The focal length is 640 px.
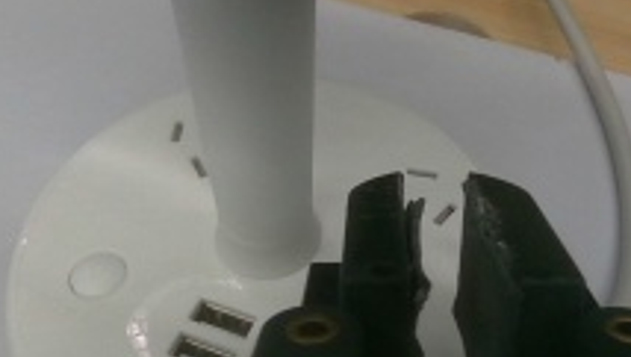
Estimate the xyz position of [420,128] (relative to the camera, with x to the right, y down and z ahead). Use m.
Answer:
(0.029, -0.014, 0.175)

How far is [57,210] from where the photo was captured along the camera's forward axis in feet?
0.514

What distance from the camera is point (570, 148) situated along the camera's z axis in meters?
0.209

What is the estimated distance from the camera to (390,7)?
0.974 feet

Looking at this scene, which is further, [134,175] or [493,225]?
[134,175]

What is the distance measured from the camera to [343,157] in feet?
0.550

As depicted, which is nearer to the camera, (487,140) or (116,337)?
(116,337)

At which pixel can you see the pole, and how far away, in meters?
(240, 33), 0.097 meters

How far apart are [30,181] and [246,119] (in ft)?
0.382

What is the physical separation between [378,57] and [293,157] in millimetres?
130

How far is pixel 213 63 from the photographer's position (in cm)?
10.3

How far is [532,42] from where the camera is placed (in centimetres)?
28.1

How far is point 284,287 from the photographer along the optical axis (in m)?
0.141

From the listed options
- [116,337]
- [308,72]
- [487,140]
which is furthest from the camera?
[487,140]

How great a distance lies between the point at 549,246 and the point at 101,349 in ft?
0.314

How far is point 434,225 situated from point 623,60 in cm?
17.2

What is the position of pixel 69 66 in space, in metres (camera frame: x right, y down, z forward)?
(-0.086, -0.039, 0.236)

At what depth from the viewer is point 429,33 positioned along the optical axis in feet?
0.821
